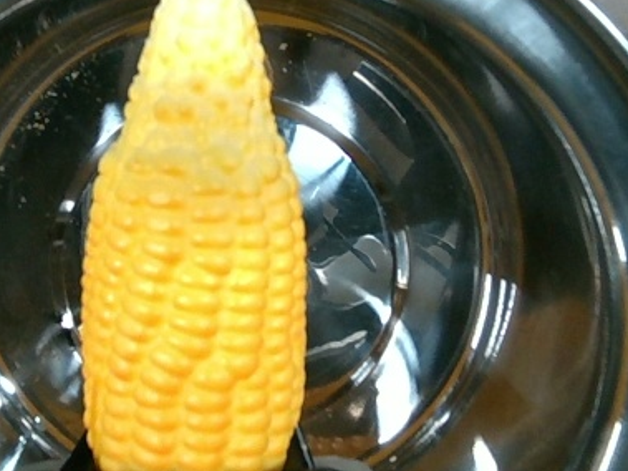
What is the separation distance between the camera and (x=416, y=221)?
257 mm

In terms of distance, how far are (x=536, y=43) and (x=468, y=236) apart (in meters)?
0.131

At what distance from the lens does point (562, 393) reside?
0.639 ft

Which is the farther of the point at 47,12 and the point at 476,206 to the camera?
the point at 476,206

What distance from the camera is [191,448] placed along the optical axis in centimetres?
11.5

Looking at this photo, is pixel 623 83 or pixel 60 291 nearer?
pixel 623 83

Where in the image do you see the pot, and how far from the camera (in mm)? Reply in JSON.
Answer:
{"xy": [569, 291], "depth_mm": 194}

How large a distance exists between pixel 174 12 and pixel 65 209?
0.129 m

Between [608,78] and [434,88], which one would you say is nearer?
[608,78]

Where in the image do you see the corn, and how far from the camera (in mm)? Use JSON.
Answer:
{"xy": [196, 279], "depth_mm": 109}

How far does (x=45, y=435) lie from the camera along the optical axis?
8.11 inches

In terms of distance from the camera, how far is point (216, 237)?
0.355 ft

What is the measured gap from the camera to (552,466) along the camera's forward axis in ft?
0.624

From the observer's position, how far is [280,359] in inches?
4.66

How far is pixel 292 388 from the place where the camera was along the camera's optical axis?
4.84 inches

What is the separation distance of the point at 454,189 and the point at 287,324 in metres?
0.149

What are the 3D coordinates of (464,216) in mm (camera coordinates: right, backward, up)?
(58, -258, 8)

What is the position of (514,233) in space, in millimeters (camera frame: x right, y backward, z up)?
(79, -265, 2)

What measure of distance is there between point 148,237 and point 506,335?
0.698 ft
